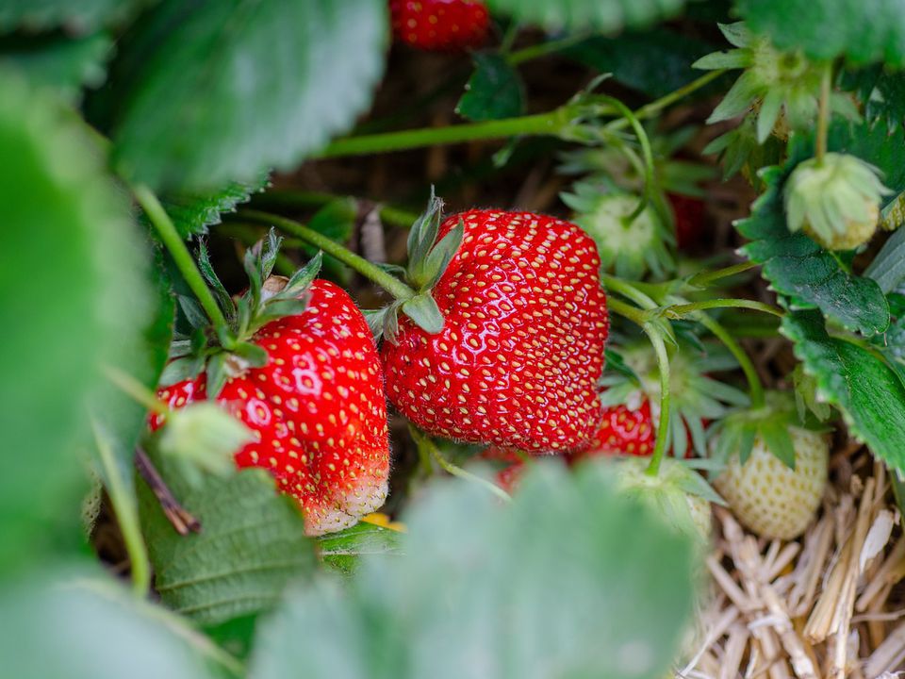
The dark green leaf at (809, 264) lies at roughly 0.216 meters from the camera.
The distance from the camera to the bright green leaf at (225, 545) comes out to 0.194 meters.
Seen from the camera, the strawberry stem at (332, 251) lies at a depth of 0.231 meters.
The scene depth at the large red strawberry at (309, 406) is 0.206 meters.
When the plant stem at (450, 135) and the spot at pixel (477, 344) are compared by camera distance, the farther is the plant stem at (450, 135).
